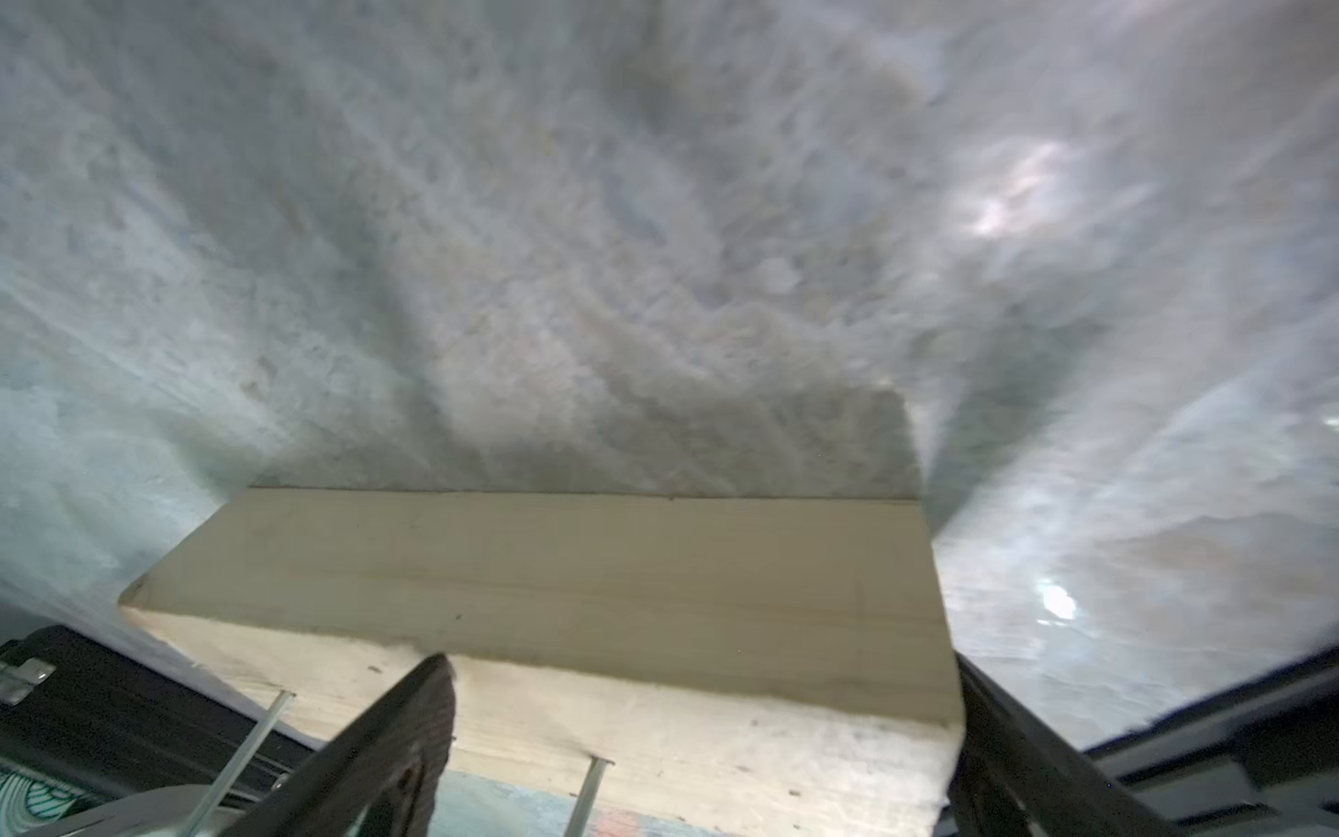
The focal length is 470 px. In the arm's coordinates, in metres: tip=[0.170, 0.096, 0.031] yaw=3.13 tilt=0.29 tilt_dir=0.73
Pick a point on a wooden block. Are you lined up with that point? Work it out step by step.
Wooden block: at (718, 643)
Going straight down, the gripper lands at: (684, 682)
Offset right in the picture: about 0.007 m
Offset up in the picture: about 0.017 m
Picture right, in the arm's axes = (cos(yaw), sin(yaw)) = (cos(3.13), sin(3.13)) = (-1.000, 0.012)
Picture up, in the arm's axes = (-sin(yaw), cos(yaw)) = (-0.012, -1.000)
Move = offset right * picture right + offset up * picture up = 0.007 * (-1.000, 0.012) + 0.017 * (-0.012, -1.000) = (-0.007, -0.017) m
Goal = tip + move = (0.170, 0.096) + (-0.007, -0.017) = (0.163, 0.079) m
Distance to move = sqrt((-0.007)^2 + (-0.017)^2) = 0.018 m
Lined up (within 0.02 m)? 0.018 < 0.02, so yes
